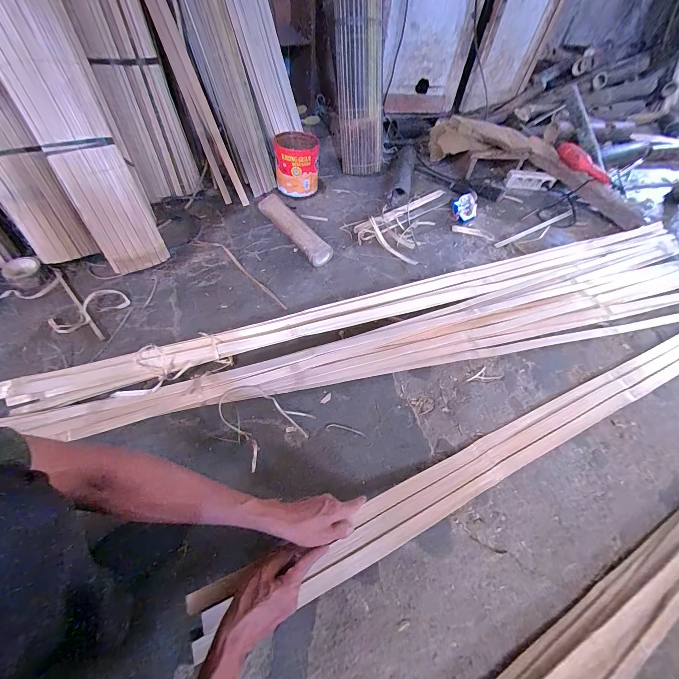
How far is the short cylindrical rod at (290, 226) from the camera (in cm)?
93.1
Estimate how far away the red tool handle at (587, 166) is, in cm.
112.6
